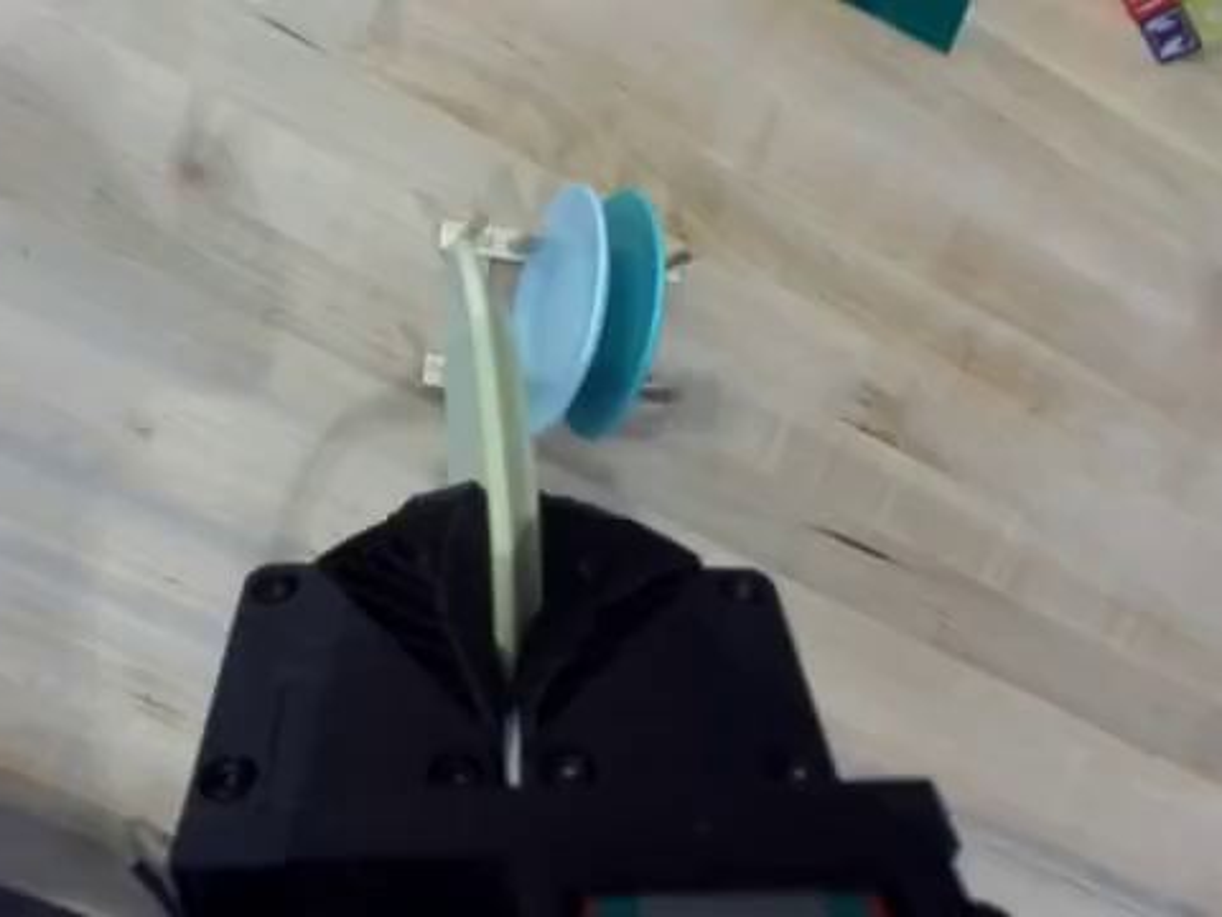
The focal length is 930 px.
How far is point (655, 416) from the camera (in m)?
0.502
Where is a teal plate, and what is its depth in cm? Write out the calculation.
Location: (632, 319)
Edges: (602, 437), (645, 196)
Apparent size = √((645 − 602)² + (437 − 196)²) = 245 px
Physical size ≈ 10.5 cm
Depth = focal length × physical size ÷ apparent size = 930 × 10.5 ÷ 245 = 39.9 cm
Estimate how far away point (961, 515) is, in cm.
53.2
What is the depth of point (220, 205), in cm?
46.4
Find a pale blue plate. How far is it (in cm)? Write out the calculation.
Location: (558, 304)
Edges: (541, 432), (576, 185)
Apparent size = √((576 − 541)² + (432 − 185)²) = 249 px
Physical size ≈ 11.0 cm
Depth = focal length × physical size ÷ apparent size = 930 × 11.0 ÷ 249 = 41.1 cm
